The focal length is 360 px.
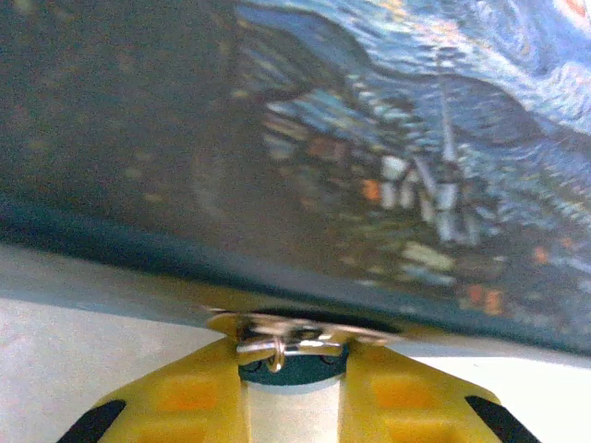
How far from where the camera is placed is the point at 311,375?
0.281 feet

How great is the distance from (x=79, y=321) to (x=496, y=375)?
0.531 ft

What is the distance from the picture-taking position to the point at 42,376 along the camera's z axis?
83 millimetres

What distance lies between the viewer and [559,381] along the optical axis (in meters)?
0.176

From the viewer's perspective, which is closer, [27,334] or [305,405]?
[27,334]

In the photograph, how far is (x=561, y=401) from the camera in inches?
6.78

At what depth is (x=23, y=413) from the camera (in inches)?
3.13

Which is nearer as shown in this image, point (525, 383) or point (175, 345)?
point (175, 345)

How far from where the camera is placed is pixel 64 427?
0.082 metres

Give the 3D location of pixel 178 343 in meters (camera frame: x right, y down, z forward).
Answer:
(-0.030, 0.033, 0.099)

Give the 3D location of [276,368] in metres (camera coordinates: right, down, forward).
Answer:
(-0.003, 0.034, 0.083)

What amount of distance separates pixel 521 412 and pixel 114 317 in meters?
0.170

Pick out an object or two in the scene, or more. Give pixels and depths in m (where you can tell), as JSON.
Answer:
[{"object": "padlock", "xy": [293, 366], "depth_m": 0.086}, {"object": "gold latch", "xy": [305, 325]}]

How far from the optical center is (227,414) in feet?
0.207

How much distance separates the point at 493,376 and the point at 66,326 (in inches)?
6.40

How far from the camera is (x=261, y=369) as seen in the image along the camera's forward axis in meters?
0.085

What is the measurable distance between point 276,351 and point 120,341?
43mm

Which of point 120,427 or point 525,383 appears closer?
point 120,427
